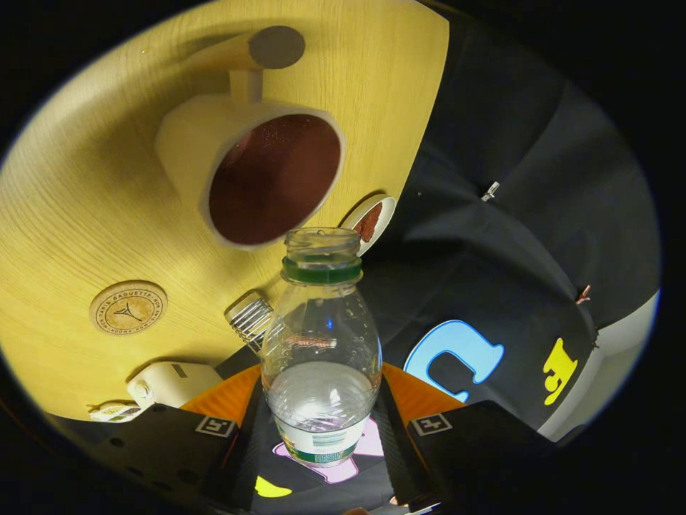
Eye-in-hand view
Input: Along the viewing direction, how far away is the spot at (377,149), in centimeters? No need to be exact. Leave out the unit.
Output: 35
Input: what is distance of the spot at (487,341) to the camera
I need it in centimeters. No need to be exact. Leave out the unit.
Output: 58
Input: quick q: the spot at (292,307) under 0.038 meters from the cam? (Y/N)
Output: N.
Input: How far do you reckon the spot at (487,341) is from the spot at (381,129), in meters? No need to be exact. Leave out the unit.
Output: 0.71
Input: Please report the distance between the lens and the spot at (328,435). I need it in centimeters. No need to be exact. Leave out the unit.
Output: 9
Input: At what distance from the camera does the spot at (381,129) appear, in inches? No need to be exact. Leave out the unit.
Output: 12
